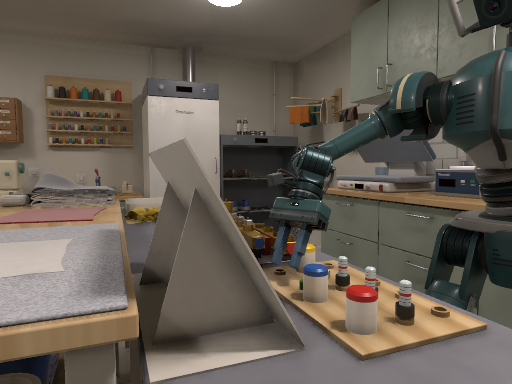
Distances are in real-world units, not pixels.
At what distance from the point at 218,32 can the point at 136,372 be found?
2.748 m

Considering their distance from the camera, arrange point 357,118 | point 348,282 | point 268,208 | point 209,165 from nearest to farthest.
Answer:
point 348,282 < point 357,118 < point 209,165 < point 268,208

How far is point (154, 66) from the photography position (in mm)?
3447

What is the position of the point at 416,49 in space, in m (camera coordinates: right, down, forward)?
(0.914, -0.812, 2.017)

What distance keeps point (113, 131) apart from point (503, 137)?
318.4 centimetres

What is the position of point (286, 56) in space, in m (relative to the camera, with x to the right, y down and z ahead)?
(0.322, -1.432, 3.741)

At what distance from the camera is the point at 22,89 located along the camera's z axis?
305.7 centimetres

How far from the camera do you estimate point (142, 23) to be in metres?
2.868

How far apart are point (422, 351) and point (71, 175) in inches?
133.61

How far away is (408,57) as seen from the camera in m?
2.072

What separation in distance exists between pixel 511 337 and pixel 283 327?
1.017ft

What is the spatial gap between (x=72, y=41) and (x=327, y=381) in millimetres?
3629

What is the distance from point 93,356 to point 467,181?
178.2 cm

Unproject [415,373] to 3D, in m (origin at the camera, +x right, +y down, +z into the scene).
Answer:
(0.180, 0.205, 0.400)

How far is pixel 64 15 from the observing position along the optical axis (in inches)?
106.73

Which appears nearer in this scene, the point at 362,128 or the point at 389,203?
the point at 362,128

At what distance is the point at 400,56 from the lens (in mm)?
2129

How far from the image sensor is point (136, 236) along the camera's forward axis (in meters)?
1.206

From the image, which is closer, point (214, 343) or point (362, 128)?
point (214, 343)

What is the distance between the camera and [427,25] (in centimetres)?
194.2

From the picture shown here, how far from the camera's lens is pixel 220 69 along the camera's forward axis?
145.33 inches

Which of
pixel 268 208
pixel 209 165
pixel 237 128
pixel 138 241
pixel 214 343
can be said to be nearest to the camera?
pixel 214 343

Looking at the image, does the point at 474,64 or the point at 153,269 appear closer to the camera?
the point at 153,269
